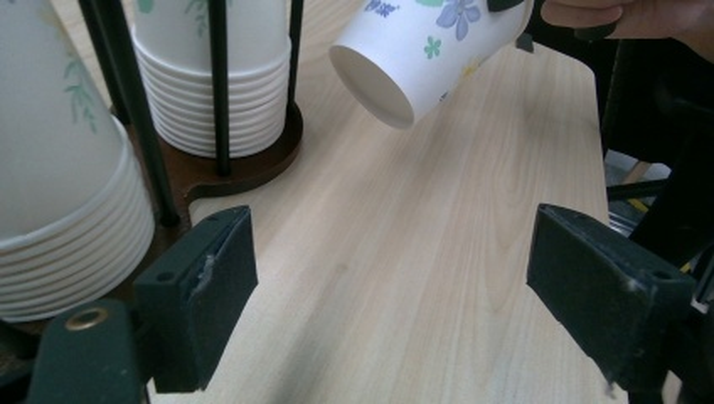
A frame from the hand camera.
In the depth comparison of the spot at pixel [404, 298] and the cup at [421, 59], the closer one is the cup at [421, 59].
In the depth comparison of the spot at pixel [56, 98] and the spot at pixel [155, 379], the closer one is the spot at pixel [155, 379].
The camera sees the spot at pixel [504, 123] at a depth of 31 centimetres.
Between the spot at pixel [194, 325] and the spot at pixel [93, 157], the one that comes first in depth is the spot at pixel [194, 325].
Relative to the camera, the spot at pixel [570, 271] sits at a depth of 8 centimetres.
